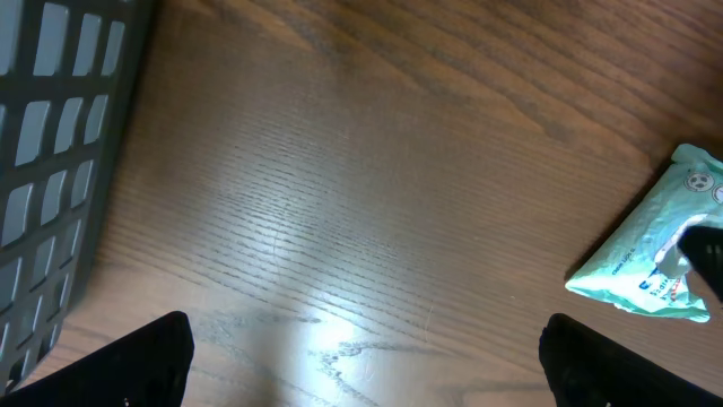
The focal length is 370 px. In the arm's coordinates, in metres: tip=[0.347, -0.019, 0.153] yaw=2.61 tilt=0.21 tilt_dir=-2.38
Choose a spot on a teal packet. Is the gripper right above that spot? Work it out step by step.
Teal packet: pixel (630, 276)
Where the gripper would land: (349, 192)
Gap right in the picture ≈ 0.188 m
Gap up in the picture ≈ -0.051 m
Picture right, in the arm's axes = (cos(yaw), sin(yaw)) = (cos(2.61), sin(2.61)) = (-0.862, 0.507)
Picture up, in the arm's axes = (-sin(yaw), cos(yaw)) = (-0.507, -0.862)
Move = gap right * picture right + gap up * picture up = 0.188 * (-0.862, 0.507) + (-0.051) * (-0.507, -0.862) = (-0.136, 0.139) m
Target = tip + move = (0.347, -0.019) + (-0.136, 0.139) = (0.211, 0.120) m
Distance to move = sqrt((-0.136)^2 + 0.139^2) = 0.194 m
Lined up (within 0.02 m)? 0.194 >= 0.02, so no
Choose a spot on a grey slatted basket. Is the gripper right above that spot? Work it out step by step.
Grey slatted basket: pixel (71, 40)
Where the gripper would land: (349, 192)
Gap right in the picture ≈ -0.111 m
Gap up in the picture ≈ 0.082 m
Picture right, in the arm's axes = (cos(yaw), sin(yaw)) = (cos(2.61), sin(2.61)) = (-0.862, 0.507)
Picture up, in the arm's axes = (-sin(yaw), cos(yaw)) = (-0.507, -0.862)
Move = gap right * picture right + gap up * picture up = -0.111 * (-0.862, 0.507) + 0.082 * (-0.507, -0.862) = (0.054, -0.127) m
Target = tip + move = (0.347, -0.019) + (0.054, -0.127) = (0.401, -0.146) m
Distance to move = sqrt(0.054^2 + (-0.127)^2) = 0.138 m
Lined up (within 0.02 m)? 0.138 >= 0.02, so no
